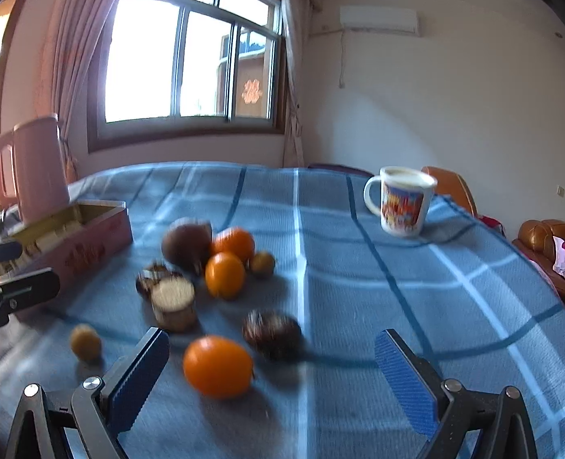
(1) The fruits at pixel [218, 366] — depth?
Solution: 111 millimetres
(2) The spot at pixel [306, 94]: how much farther than the spot at pixel [207, 264]?
Solution: 2201 millimetres
(3) i need the depth for the spot at pixel [359, 337]
Solution: 172 millimetres
(4) Tell me if the spot at pixel [322, 133] is nearer to the camera than 4000 millimetres.
Solution: Yes
